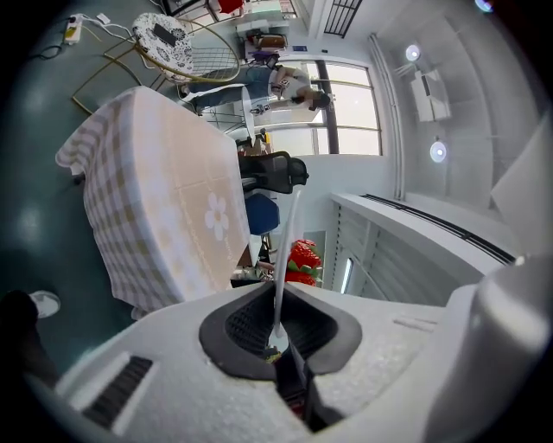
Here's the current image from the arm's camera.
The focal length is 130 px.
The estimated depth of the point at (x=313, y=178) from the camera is 3.8 m.
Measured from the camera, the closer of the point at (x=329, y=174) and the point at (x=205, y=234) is the point at (x=205, y=234).
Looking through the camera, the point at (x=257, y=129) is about 3.5 m away.
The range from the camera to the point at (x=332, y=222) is 4.3 m.
